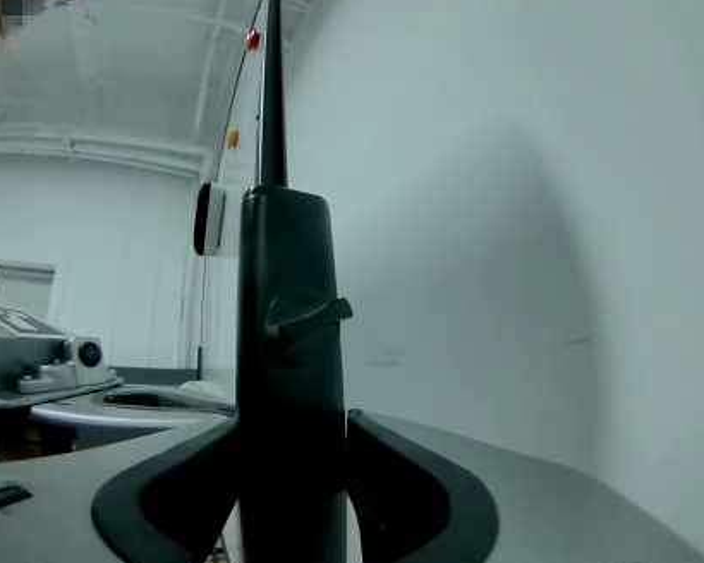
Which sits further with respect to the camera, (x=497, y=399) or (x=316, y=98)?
(x=316, y=98)

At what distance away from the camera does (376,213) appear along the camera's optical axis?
2.129 ft

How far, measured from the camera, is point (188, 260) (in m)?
1.762

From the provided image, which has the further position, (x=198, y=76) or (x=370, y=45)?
(x=198, y=76)

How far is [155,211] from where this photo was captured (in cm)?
170.1

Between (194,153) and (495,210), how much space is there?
2.187 metres

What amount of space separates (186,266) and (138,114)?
163.5 cm

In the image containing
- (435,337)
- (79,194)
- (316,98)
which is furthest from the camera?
(79,194)

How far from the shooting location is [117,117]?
1.564 meters

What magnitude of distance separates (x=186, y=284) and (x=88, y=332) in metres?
0.827

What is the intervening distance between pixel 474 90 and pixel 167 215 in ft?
7.247

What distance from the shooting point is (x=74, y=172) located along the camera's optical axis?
51.98 inches

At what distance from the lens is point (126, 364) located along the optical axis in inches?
52.80

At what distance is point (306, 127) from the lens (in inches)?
43.20

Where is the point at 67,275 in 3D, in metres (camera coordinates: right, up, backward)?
(-2.048, 0.044, -1.197)

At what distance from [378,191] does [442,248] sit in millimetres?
253

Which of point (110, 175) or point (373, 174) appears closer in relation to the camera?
point (373, 174)

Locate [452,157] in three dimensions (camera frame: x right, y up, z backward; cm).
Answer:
(20.3, 24.0, -47.9)

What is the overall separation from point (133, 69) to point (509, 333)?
115.51 inches

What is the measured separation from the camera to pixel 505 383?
0.359 meters

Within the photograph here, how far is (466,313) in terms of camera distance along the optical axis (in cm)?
43.4

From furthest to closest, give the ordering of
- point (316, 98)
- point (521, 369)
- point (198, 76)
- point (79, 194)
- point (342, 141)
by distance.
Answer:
point (198, 76) > point (79, 194) > point (316, 98) > point (342, 141) > point (521, 369)

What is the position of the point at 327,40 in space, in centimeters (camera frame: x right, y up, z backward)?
(-6.6, 119.5, -100.7)
